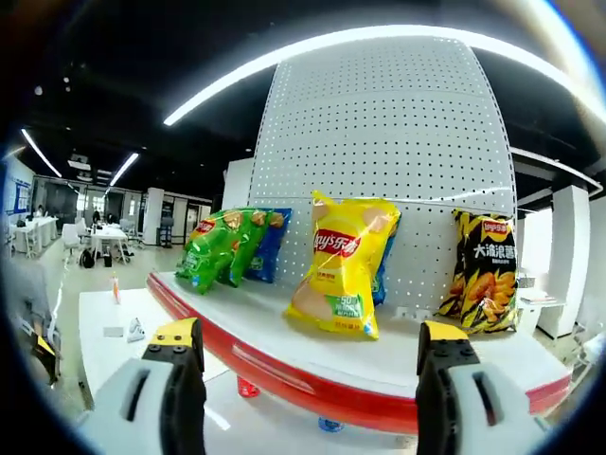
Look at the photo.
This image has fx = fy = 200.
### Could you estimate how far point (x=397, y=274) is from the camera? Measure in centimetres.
Roughly 37.4 centimetres from the viewpoint.

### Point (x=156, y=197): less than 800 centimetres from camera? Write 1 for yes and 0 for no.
1

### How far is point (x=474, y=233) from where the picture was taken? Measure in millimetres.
I'd estimate 233 millimetres.

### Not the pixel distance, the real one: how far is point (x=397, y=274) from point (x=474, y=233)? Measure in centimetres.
I'd say 18.2 centimetres.

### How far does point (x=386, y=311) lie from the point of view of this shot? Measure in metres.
Around 0.323 metres.

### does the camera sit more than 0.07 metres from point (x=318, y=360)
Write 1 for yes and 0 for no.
1

